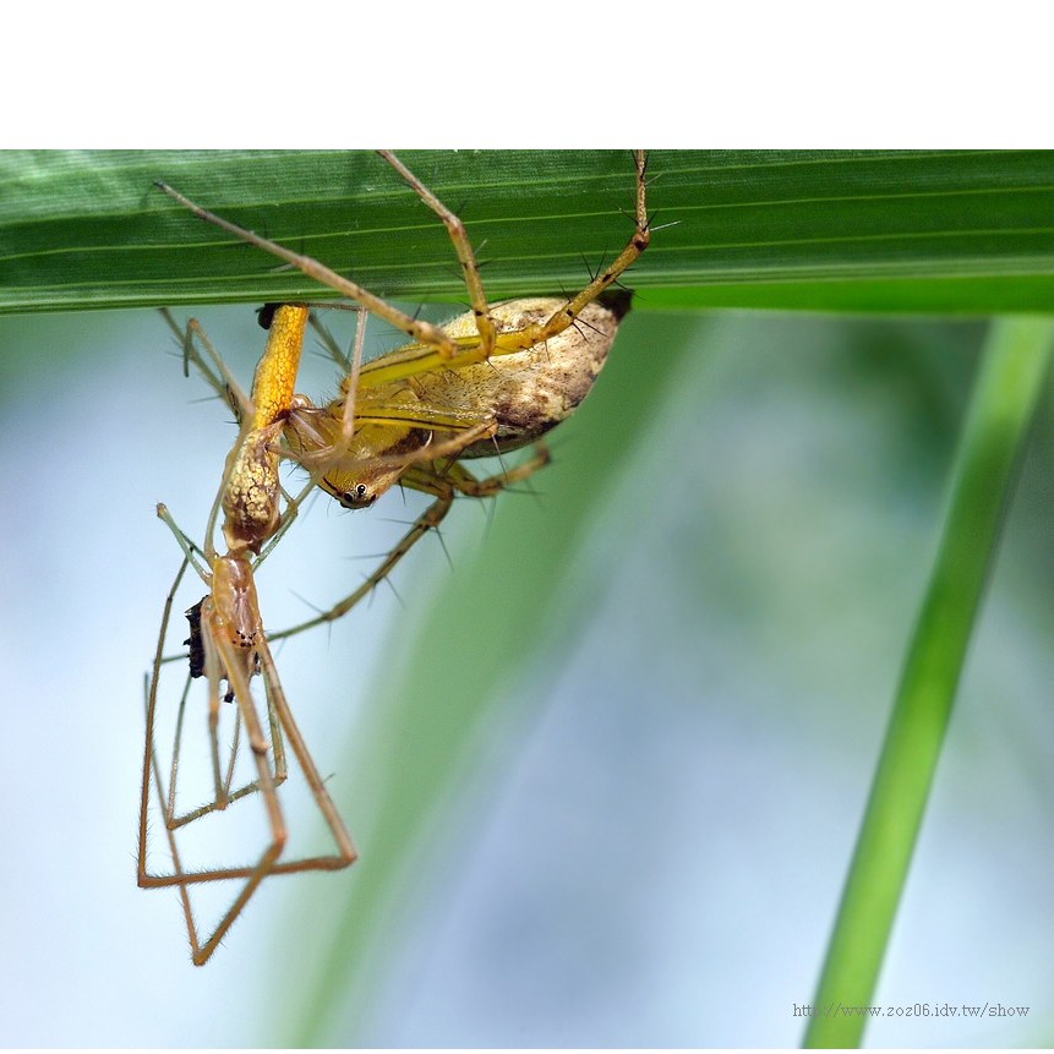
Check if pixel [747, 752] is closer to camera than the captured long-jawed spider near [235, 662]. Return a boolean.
False

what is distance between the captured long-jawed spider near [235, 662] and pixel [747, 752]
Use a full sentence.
The captured long-jawed spider near [235, 662] and pixel [747, 752] are 3 centimeters apart.

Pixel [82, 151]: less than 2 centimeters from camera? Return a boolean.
False

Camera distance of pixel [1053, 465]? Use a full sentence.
Pixel [1053, 465] appears at a camera distance of 7 centimeters.

